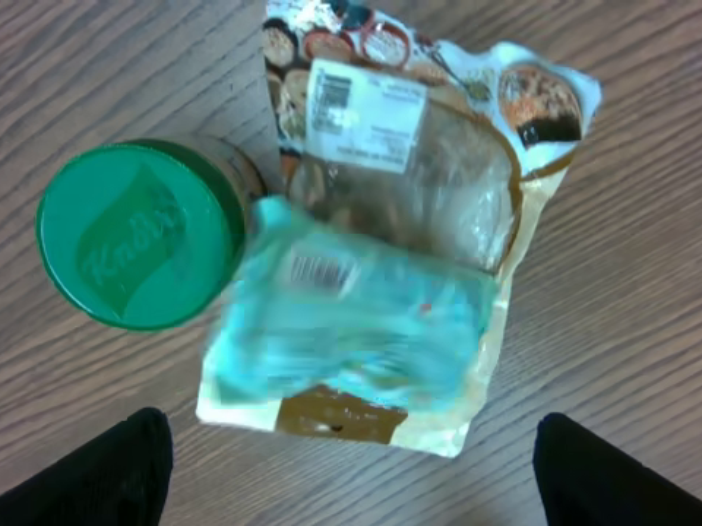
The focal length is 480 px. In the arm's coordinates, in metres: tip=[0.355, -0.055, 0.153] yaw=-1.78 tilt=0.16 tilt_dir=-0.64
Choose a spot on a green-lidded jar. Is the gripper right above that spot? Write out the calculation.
Green-lidded jar: pixel (139, 231)
Going straight down, the gripper lands at: (342, 282)
Gap right in the picture ~ -0.068 m
Gap up in the picture ~ 0.025 m
Picture right, in the arm's axes = (cos(yaw), sin(yaw)) = (cos(-1.78), sin(-1.78)) = (-0.208, -0.978)
Picture up, in the arm's axes = (-sin(yaw), cos(yaw)) = (0.978, -0.208)
Move = gap right * picture right + gap up * picture up = -0.068 * (-0.208, -0.978) + 0.025 * (0.978, -0.208) = (0.039, 0.061) m
Target = tip + move = (0.355, -0.055) + (0.039, 0.061) = (0.394, 0.006) m
Distance to move = sqrt(0.039**2 + 0.061**2) = 0.072 m
Lined up (within 0.02 m)? 0.072 >= 0.02, so no
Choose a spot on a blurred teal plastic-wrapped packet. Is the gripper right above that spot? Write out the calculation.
Blurred teal plastic-wrapped packet: pixel (361, 316)
Going straight down, the gripper lands at: (342, 282)
Gap right in the picture ~ 0.008 m
Gap up in the picture ~ -0.014 m
Picture right, in the arm's axes = (cos(yaw), sin(yaw)) = (cos(-1.78), sin(-1.78)) = (-0.208, -0.978)
Picture up, in the arm's axes = (-sin(yaw), cos(yaw)) = (0.978, -0.208)
Move = gap right * picture right + gap up * picture up = 0.008 * (-0.208, -0.978) + (-0.014) * (0.978, -0.208) = (-0.015, -0.005) m
Target = tip + move = (0.355, -0.055) + (-0.015, -0.005) = (0.340, -0.060) m
Distance to move = sqrt((-0.015)**2 + (-0.005)**2) = 0.016 m
Lined up (within 0.02 m)? 0.016 < 0.02, so yes
